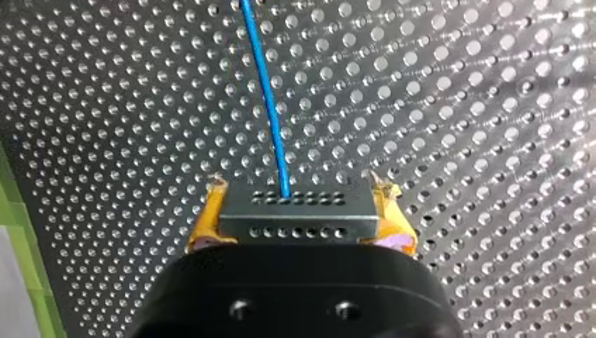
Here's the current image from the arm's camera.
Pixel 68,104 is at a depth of 401 millimeters.
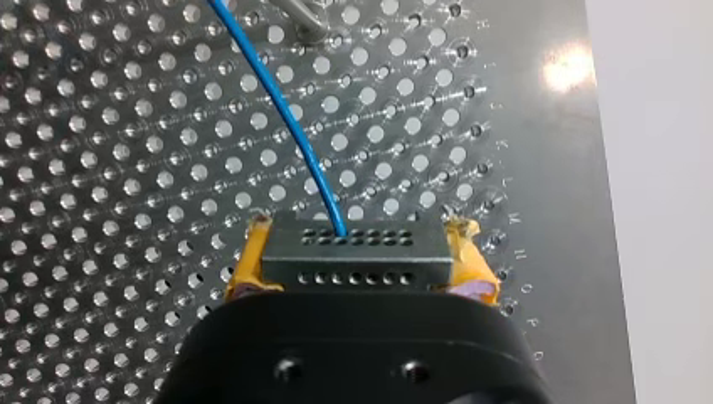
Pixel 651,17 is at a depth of 283 millimeters.
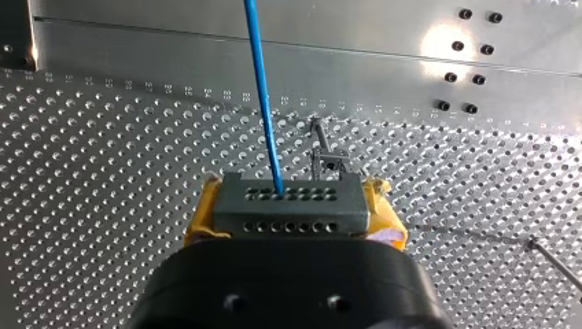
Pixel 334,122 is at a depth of 464 millimeters.
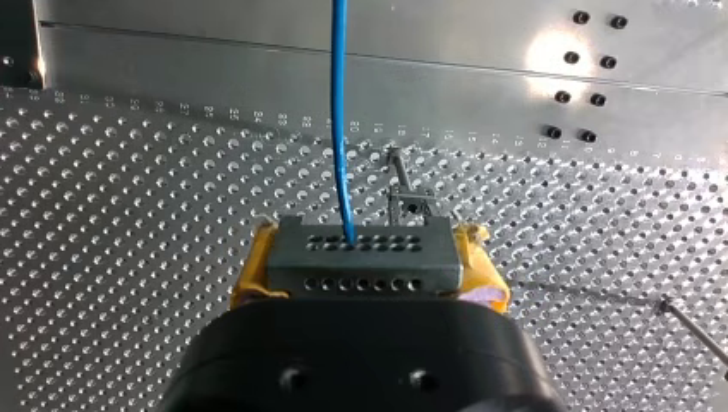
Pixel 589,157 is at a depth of 465 millimeters.
